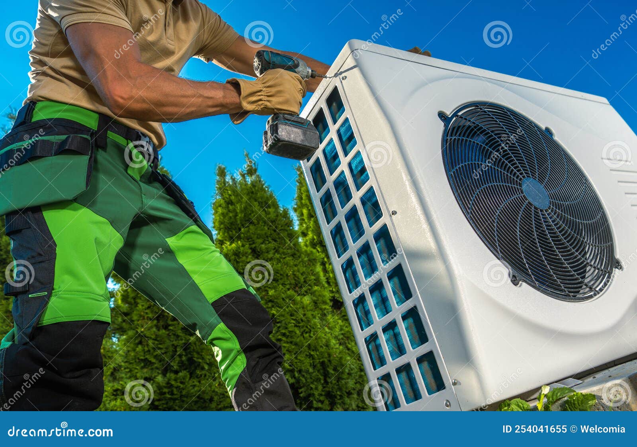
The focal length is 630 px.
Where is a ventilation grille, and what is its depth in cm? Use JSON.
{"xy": [370, 266], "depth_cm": 133.3}
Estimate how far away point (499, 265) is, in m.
1.25
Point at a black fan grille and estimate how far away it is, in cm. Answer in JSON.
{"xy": [529, 200], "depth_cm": 137.4}
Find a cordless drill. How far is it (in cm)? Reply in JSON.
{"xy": [287, 125], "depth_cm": 105.9}
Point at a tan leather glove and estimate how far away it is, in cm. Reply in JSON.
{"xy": [269, 94], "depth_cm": 108.2}
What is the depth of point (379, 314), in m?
1.30
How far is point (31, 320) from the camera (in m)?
0.89
